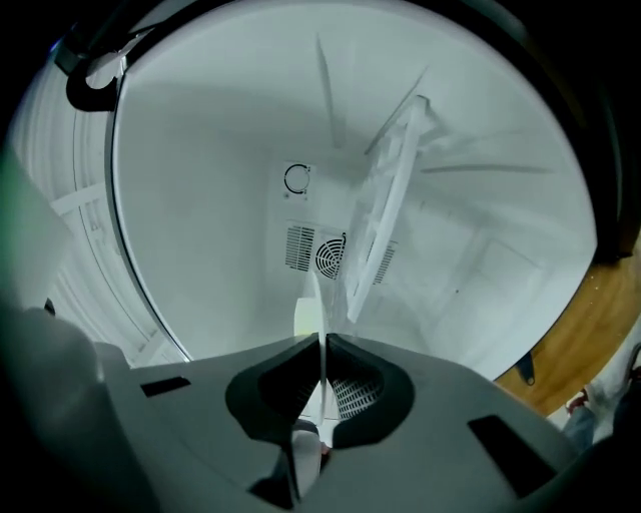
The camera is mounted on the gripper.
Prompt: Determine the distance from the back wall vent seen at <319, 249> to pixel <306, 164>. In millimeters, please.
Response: 160 millimetres

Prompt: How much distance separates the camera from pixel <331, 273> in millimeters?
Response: 317 millimetres

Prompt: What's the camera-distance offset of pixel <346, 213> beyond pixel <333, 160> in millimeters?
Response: 38 millimetres

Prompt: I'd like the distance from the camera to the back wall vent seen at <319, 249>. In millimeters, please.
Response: 301 millimetres

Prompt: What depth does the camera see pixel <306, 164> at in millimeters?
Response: 236 millimetres

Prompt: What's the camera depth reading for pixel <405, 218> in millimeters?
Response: 253 millimetres

